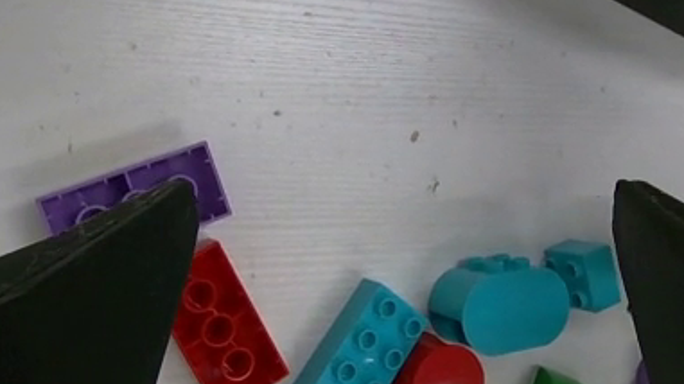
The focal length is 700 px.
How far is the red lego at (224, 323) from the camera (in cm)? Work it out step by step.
True span ≈ 3.1 cm
Opposite edges: (179, 348), (253, 308)
Span in the image = √((253 − 179)² + (348 − 308)²) = 84 px
Distance from the camera = focal length × true span ÷ span in the image = 700 × 3.1 ÷ 84 = 25.8 cm
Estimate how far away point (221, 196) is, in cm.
27.9
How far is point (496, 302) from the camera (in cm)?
32.9
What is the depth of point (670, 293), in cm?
11.6
